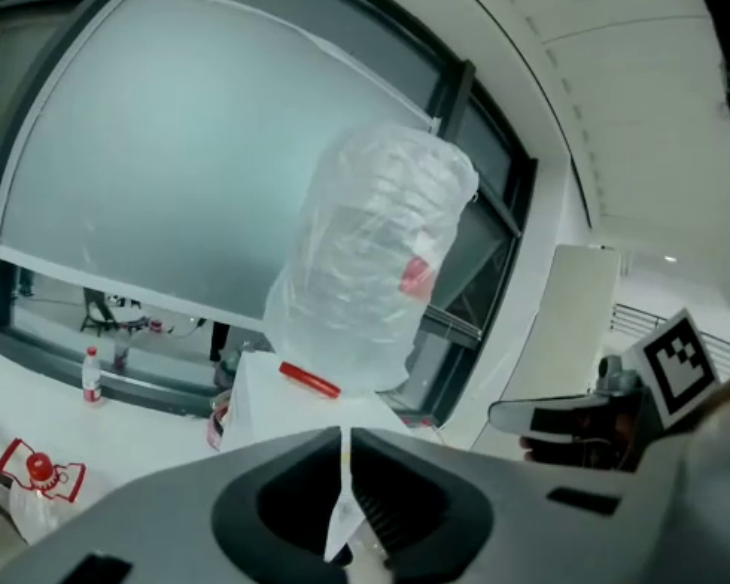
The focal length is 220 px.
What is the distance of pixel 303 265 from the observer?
32.7 centimetres

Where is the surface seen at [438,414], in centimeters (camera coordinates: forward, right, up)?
(147.9, 55.6, -88.9)

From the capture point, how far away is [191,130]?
56.1 cm

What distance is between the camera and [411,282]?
328 mm

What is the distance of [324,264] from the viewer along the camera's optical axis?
31.6cm

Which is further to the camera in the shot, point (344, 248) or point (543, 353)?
point (543, 353)

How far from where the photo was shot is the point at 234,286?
0.745 metres

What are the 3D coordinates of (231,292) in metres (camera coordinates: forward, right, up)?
(0.743, -0.484, 0.005)

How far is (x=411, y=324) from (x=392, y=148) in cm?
26.5

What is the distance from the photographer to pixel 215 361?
98.2 centimetres

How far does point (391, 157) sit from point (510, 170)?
1.897 metres

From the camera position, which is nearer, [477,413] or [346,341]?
[346,341]

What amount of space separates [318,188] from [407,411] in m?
1.572

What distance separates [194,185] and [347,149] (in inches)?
24.81

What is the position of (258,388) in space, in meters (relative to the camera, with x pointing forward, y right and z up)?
(0.323, -0.174, -0.156)

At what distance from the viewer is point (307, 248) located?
328 millimetres

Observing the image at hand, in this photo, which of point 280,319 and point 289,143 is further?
point 289,143

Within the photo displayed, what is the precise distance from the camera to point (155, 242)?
57.6 centimetres

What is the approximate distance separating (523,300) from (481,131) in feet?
3.886

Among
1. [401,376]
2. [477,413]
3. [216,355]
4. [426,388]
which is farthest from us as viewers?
[426,388]

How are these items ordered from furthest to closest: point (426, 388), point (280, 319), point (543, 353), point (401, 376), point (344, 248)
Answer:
point (426, 388)
point (543, 353)
point (401, 376)
point (280, 319)
point (344, 248)

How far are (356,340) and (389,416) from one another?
0.192 meters

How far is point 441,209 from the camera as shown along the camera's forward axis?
1.088 ft
